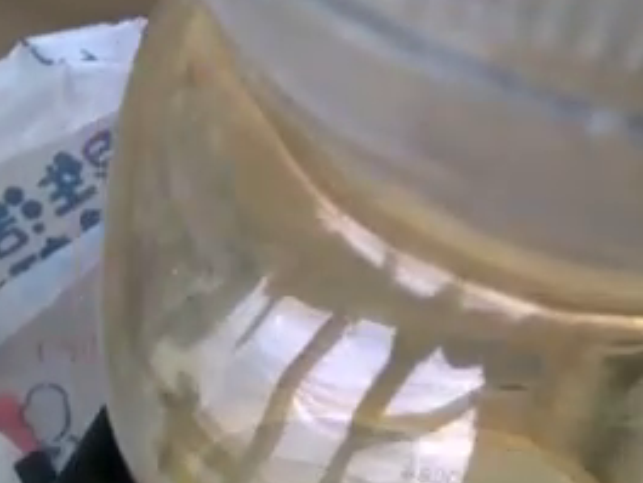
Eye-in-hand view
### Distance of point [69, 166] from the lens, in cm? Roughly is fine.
38cm

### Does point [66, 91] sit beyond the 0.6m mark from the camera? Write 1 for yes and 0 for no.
0

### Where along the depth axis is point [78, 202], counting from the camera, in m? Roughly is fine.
0.38m

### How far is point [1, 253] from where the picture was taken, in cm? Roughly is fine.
37cm

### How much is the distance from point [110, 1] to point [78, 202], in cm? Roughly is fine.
18cm

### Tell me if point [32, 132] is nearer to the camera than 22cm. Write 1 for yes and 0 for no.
0

